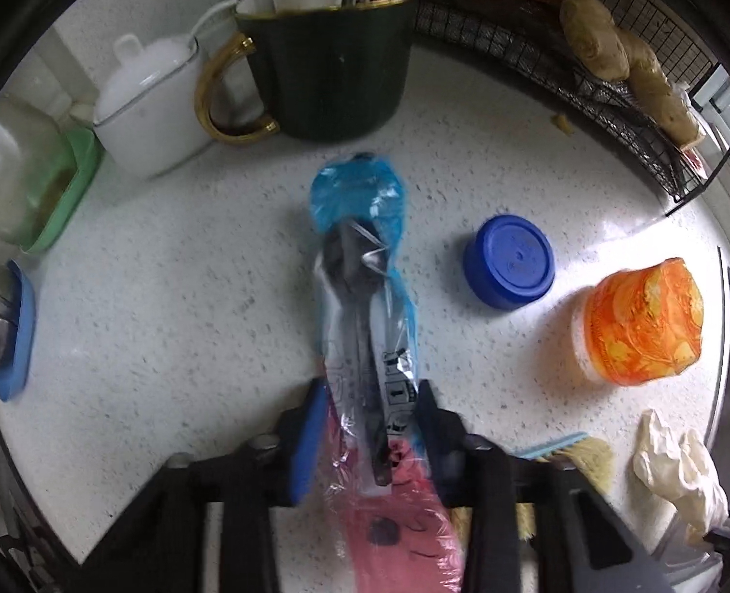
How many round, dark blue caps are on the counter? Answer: Just one.
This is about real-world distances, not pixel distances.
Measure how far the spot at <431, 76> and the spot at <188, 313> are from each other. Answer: 21.9cm or so.
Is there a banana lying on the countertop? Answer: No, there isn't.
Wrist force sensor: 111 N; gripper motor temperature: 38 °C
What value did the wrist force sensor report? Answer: The wrist force sensor reported 111 N.
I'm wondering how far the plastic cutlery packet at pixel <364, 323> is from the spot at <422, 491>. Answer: It comes to 6.6cm.
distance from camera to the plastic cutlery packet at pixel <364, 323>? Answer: Around 9.9cm.
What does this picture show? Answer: A gripper is positioned around a clear, blue and pink plastic packet with a dark spoon inside, on a speckled pale countertop with a mug, a blue lid and other kitchen items around it.
